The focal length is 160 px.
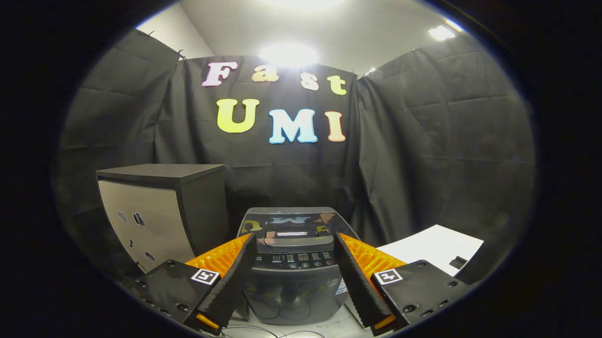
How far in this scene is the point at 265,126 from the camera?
3.810 ft

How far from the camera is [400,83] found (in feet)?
3.218

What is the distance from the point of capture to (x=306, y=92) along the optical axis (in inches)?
49.89

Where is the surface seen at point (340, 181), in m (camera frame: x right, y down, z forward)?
(0.329, 0.120, 1.322)

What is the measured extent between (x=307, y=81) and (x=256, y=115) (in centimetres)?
60.8

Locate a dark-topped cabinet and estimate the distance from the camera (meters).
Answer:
(163, 213), 0.270 meters

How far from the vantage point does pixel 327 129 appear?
1295 millimetres

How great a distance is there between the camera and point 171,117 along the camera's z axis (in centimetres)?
87.6

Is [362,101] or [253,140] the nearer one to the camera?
[253,140]

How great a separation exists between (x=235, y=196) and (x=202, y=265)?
108.6cm

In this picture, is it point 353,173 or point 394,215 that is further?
point 353,173

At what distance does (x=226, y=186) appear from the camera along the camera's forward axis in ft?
3.474

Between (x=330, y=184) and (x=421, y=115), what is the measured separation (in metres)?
0.938

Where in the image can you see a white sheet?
(433, 248)

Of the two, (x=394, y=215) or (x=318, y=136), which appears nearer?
(x=394, y=215)

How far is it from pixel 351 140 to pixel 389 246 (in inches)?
41.23

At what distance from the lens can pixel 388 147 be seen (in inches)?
43.02

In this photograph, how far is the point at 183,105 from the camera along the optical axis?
0.918 meters

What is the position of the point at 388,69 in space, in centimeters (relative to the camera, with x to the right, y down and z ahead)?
(80.0, -105.5, 106.7)
